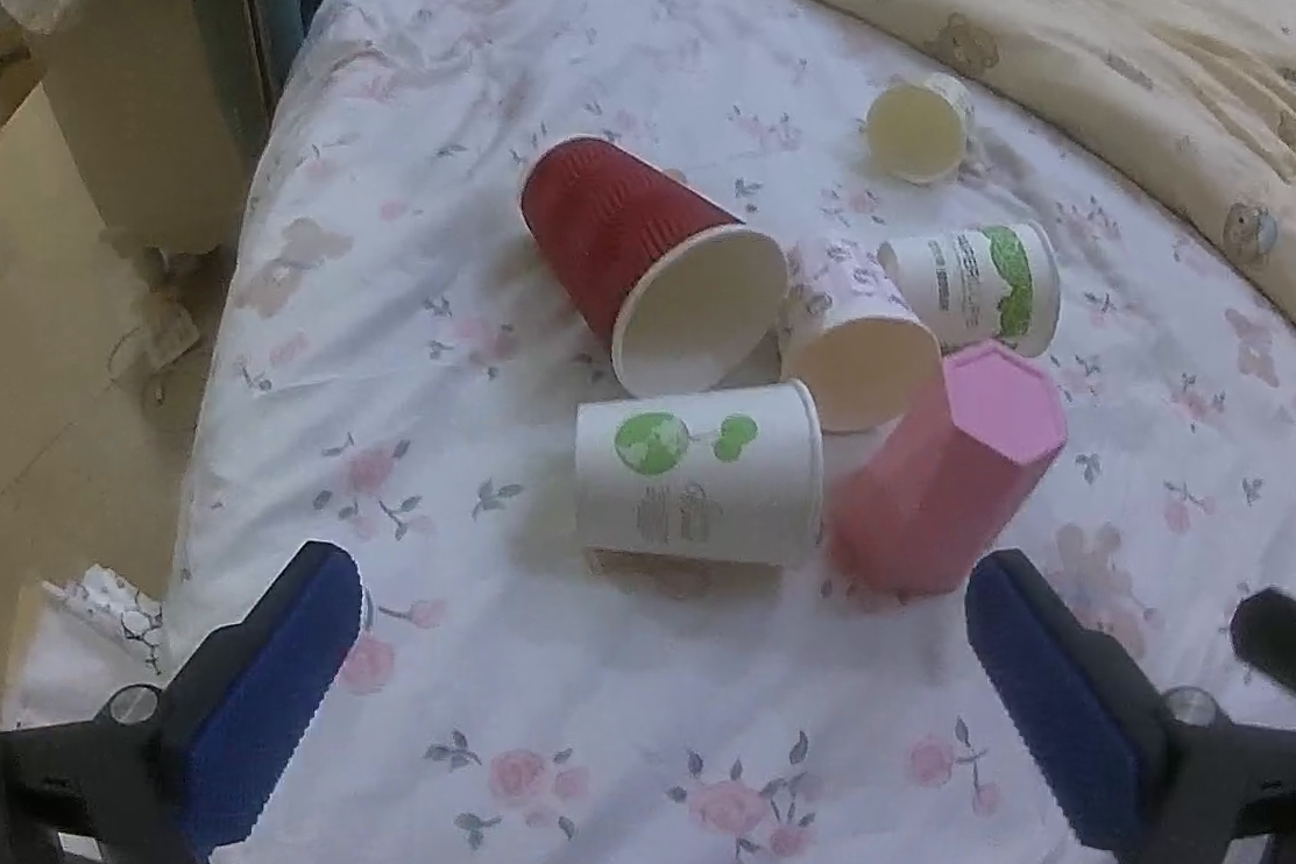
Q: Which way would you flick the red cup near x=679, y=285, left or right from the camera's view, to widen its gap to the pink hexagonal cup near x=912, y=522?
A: left
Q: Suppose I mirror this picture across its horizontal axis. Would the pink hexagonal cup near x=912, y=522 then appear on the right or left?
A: right
